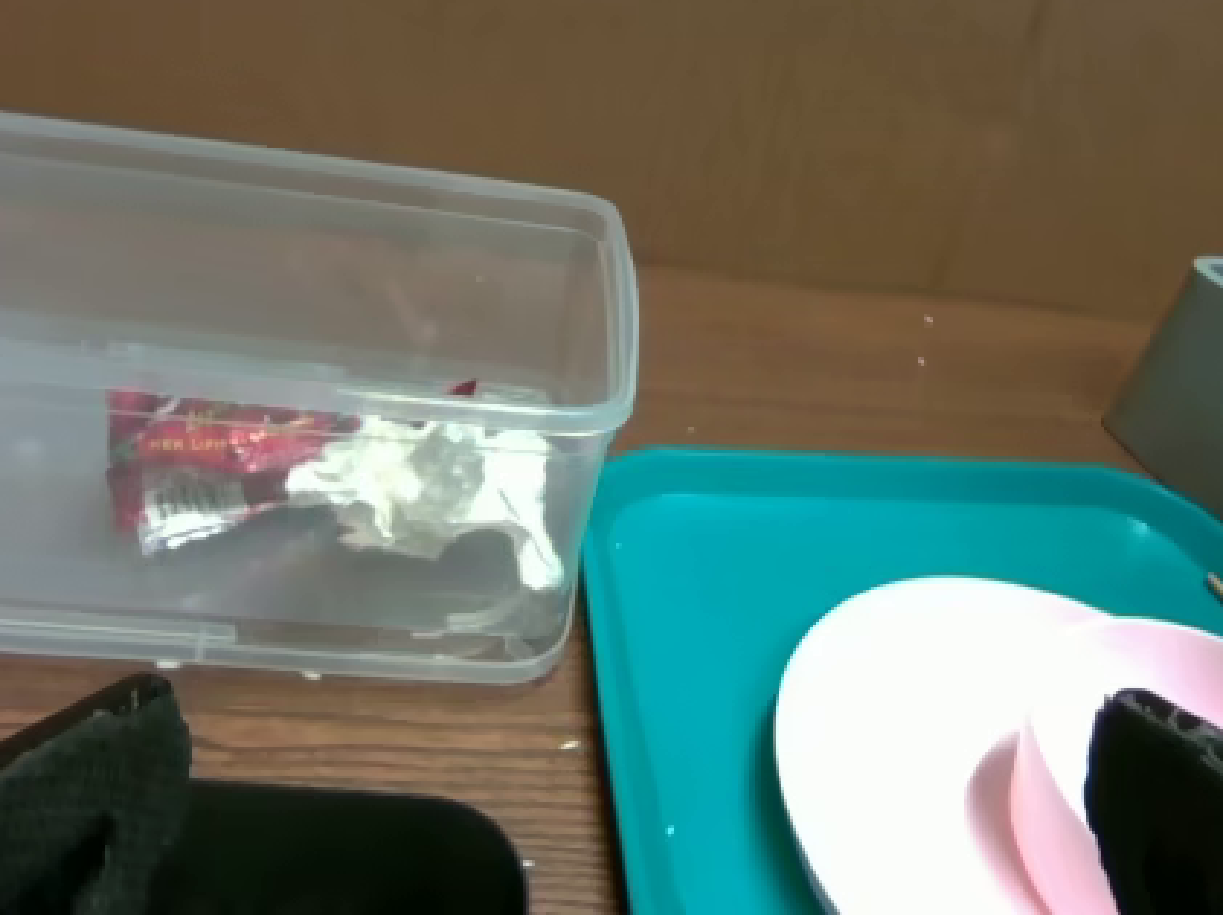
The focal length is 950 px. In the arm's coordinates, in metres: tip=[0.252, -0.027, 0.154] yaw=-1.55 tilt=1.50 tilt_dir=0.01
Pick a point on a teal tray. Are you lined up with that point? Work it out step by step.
Teal tray: at (739, 538)
Spot straight below the gripper: below the picture
Error right in the picture ≈ 0.070 m
Error up in the picture ≈ 0.241 m
Picture right, in the arm's axes = (cos(yaw), sin(yaw)) = (cos(-1.55), sin(-1.55)) = (0.021, -1.000)
Picture up, in the arm's axes = (-sin(yaw), cos(yaw)) = (1.000, 0.021)
Move = error right × picture right + error up × picture up = 0.070 × (0.021, -1.000) + 0.241 × (1.000, 0.021) = (0.242, -0.065) m
New position = tip + move = (0.252, -0.027) + (0.242, -0.065) = (0.494, -0.092) m
Length of the move = √(0.242² + (-0.065)²) = 0.251 m
Lined up (within 0.02 m)? 0.251 ≥ 0.02, so no
